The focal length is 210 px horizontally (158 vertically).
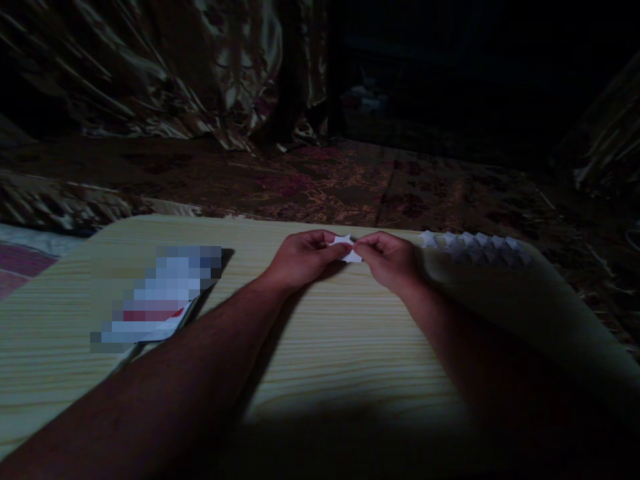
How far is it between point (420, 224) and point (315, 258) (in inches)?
21.84

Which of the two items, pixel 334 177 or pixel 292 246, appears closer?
pixel 292 246

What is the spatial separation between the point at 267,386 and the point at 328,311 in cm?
11.0

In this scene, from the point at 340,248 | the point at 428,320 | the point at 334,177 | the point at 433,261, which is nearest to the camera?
the point at 428,320

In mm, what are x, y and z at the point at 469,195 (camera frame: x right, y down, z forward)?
(670, -274, 831)

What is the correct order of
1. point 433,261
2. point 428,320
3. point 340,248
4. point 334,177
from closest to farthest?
point 428,320 < point 340,248 < point 433,261 < point 334,177

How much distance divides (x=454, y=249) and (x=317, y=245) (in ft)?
0.851

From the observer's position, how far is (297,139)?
1132mm

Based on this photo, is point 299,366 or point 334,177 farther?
point 334,177

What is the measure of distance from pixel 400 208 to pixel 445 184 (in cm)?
37.2

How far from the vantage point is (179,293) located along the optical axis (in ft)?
1.106

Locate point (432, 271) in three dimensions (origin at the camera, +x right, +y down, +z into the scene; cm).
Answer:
(18.7, 7.1, 32.2)

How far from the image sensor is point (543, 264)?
1.063ft

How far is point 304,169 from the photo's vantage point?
96.3cm

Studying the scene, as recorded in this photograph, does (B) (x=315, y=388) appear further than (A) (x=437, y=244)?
No

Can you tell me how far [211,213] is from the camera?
0.746 meters

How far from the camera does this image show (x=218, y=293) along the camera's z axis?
0.323 metres

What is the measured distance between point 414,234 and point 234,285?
0.317 m

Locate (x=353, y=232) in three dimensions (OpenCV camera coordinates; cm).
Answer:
(6.2, -1.9, 38.6)

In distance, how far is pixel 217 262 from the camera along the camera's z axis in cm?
37.2

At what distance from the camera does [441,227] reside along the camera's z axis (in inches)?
26.35

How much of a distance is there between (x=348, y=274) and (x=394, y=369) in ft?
0.536

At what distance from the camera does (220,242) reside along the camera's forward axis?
38.0 cm
